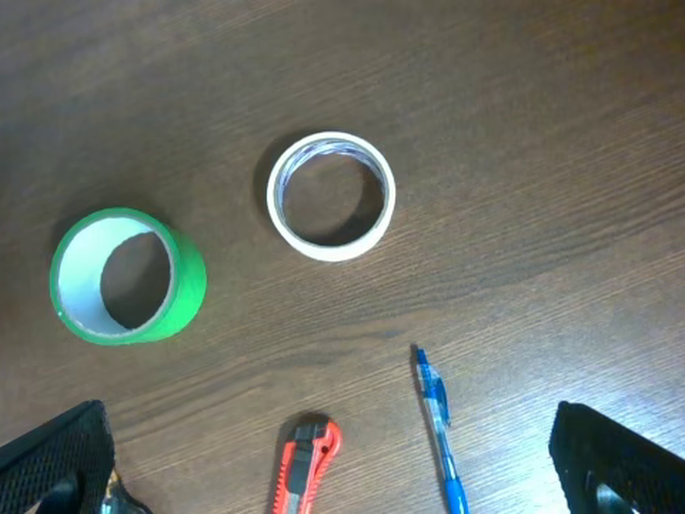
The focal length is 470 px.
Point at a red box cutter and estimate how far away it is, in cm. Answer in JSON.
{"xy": [313, 447], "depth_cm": 31.5}
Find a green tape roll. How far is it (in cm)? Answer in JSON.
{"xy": [100, 233], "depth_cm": 32.2}
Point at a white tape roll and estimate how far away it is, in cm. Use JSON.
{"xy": [326, 143], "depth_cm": 33.8}
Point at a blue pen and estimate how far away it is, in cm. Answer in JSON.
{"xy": [430, 379], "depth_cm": 32.2}
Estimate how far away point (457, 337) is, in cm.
33.2
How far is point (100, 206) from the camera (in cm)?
36.1
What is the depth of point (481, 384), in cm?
32.6
